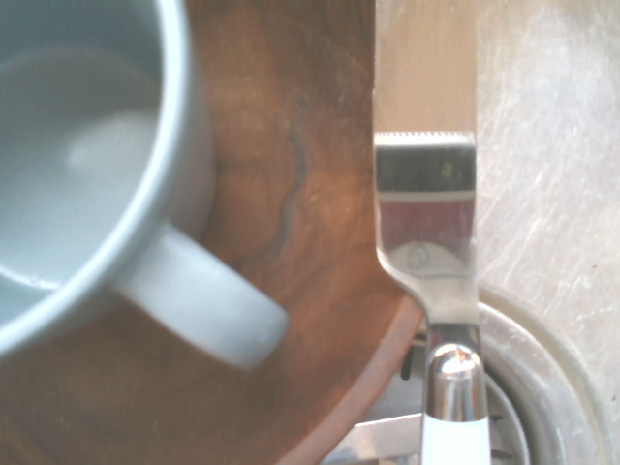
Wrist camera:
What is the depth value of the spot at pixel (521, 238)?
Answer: around 7.7 in
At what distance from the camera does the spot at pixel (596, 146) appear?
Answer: around 7.7 in
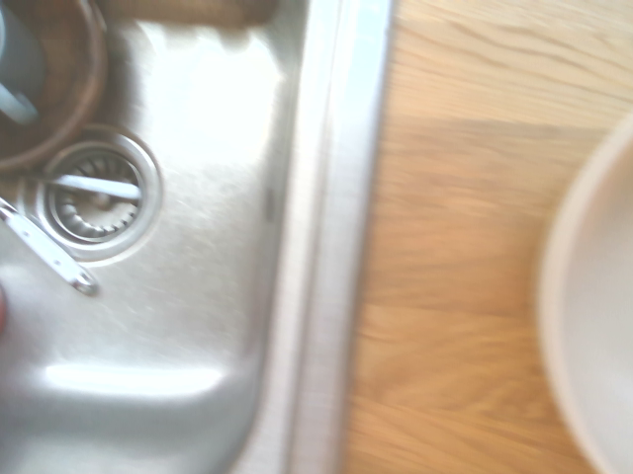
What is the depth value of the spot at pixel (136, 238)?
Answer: around 20.6 in
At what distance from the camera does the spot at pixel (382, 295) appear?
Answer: around 11.9 in
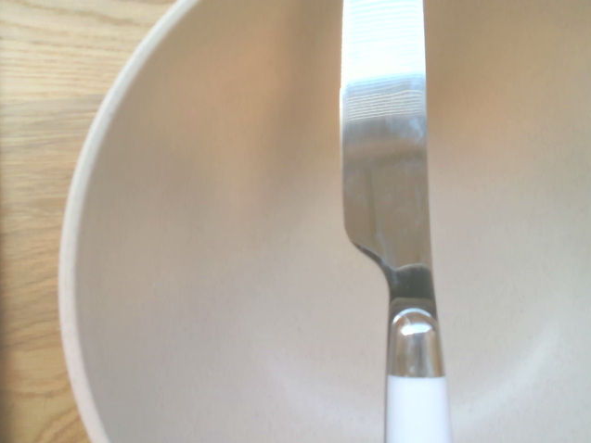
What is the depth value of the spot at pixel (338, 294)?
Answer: around 8.5 in
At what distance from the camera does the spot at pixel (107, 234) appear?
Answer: around 6.0 in
